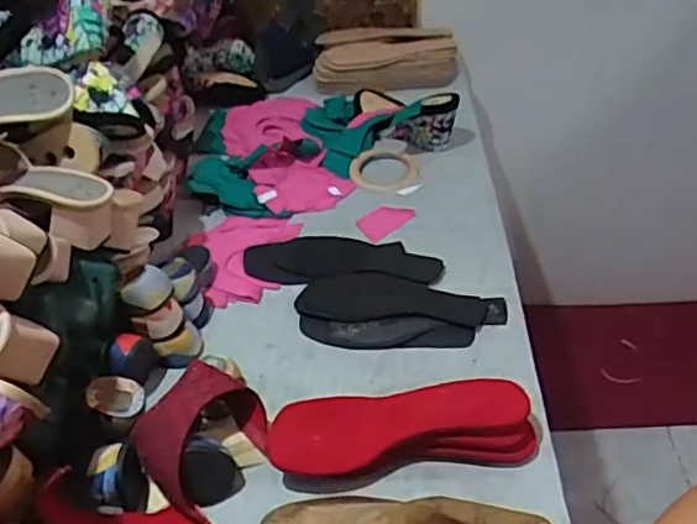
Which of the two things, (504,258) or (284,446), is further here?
(504,258)

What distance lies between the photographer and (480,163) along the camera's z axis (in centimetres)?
104.3

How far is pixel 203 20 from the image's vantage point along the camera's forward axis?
1218 mm

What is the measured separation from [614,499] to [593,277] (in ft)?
1.95

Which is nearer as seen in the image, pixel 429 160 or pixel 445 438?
pixel 445 438

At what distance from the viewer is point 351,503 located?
0.60m

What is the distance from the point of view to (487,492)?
61.7 centimetres

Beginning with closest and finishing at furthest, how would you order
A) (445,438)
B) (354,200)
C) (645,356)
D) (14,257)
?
(14,257) → (445,438) → (354,200) → (645,356)

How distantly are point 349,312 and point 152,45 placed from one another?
46.1cm

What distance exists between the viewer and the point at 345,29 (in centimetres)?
137.7

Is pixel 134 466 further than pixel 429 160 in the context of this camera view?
No

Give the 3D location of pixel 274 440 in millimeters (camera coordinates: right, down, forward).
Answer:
(-68, 164, 632)

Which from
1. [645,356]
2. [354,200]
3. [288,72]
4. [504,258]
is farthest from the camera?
[645,356]

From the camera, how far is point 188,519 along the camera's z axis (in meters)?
0.62

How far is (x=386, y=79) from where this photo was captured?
1230 mm

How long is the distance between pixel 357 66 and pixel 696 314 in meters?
1.19

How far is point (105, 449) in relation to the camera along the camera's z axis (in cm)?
62.1

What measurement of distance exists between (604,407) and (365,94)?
941 mm

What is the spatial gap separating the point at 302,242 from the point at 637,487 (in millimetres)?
1005

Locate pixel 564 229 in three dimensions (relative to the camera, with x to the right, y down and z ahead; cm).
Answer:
(54.3, -8.2, 173.1)

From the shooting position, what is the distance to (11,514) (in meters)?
0.52

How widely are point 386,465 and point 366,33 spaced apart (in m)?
0.96

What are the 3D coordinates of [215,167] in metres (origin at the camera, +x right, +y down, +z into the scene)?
(-0.198, -0.141, 1.026)
